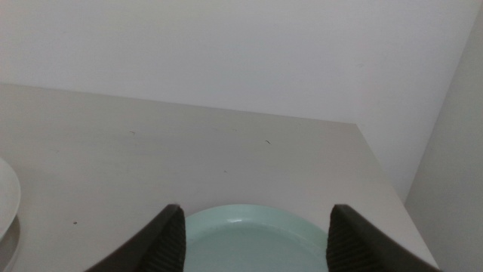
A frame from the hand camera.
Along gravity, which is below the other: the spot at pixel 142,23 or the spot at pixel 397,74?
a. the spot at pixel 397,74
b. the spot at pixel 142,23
a

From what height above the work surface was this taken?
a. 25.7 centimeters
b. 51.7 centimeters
a

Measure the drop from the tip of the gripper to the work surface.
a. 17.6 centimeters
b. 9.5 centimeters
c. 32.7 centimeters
a

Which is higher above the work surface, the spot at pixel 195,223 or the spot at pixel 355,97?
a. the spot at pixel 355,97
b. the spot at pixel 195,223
a

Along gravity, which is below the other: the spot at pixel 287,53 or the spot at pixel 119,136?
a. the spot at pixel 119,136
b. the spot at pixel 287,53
a

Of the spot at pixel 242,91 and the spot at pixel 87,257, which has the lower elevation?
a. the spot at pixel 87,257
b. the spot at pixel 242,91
a

